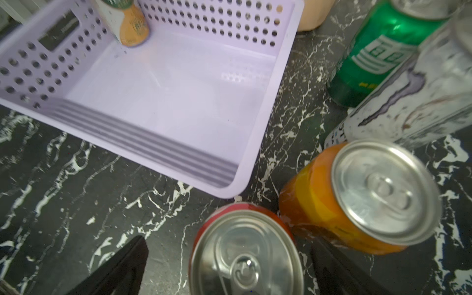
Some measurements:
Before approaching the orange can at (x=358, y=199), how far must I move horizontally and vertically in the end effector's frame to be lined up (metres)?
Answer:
It's 0.071 metres right and 0.024 metres up.
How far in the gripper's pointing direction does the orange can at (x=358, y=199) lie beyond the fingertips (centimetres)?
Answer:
Estimated 0.8 centimetres.
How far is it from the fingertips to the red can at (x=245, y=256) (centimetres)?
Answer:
Something like 1.4 centimetres.
